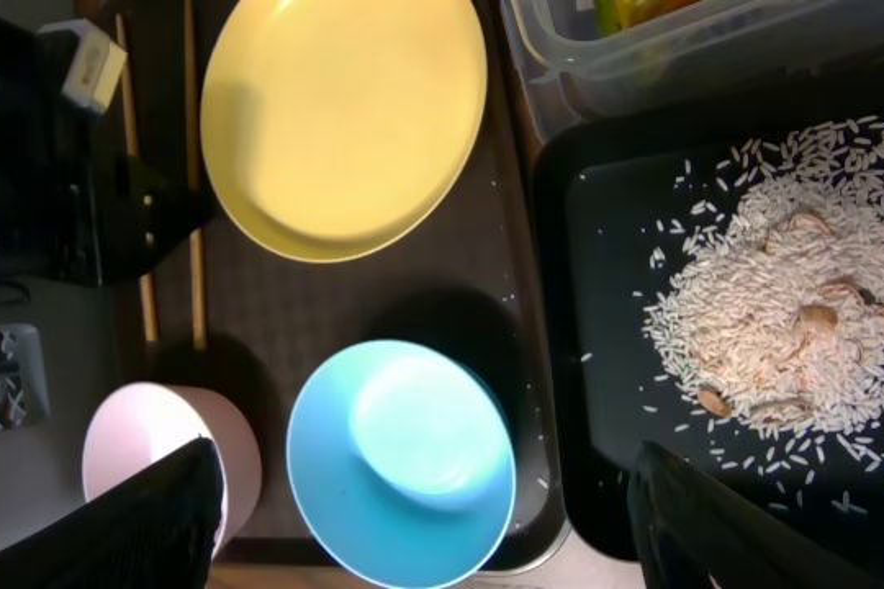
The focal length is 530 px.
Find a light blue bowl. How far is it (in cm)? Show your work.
Position in the image: (400, 458)
Opposite edges: (287, 463), (513, 463)
Size in pixels = 513 - 287 = 226 px
Actual size ~ 11.5 cm
Depth = focal length * actual size / size in pixels = 530 * 11.5 / 226 = 27.0 cm
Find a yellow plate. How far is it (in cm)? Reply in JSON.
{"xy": [346, 89], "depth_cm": 31.3}
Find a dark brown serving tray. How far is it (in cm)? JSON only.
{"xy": [444, 293], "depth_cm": 29.2}
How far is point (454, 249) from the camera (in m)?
0.290
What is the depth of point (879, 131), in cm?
21.8
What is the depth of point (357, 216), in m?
0.309
